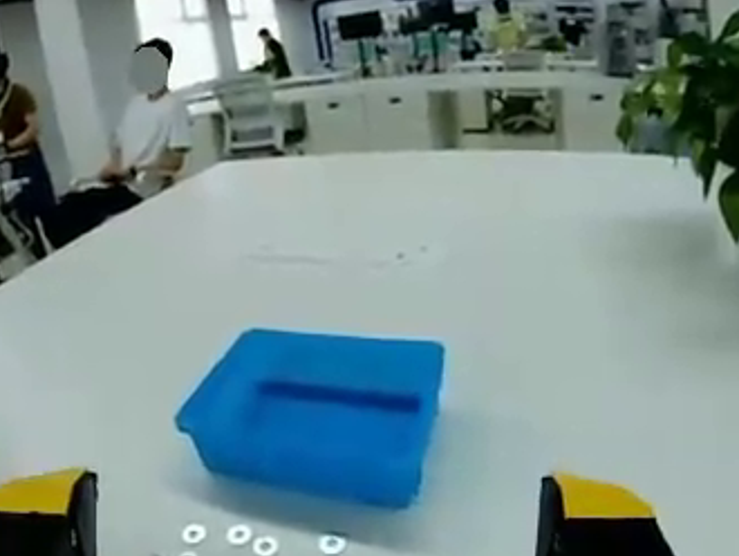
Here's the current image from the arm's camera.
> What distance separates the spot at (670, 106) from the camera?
46.0 centimeters.
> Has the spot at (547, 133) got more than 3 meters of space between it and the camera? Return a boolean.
True
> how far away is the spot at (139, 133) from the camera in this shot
201.1 centimeters.
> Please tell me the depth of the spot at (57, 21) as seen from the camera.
275.5 centimeters.
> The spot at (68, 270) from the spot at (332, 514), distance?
64.9 centimeters.
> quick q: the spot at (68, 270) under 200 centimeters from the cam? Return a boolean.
True
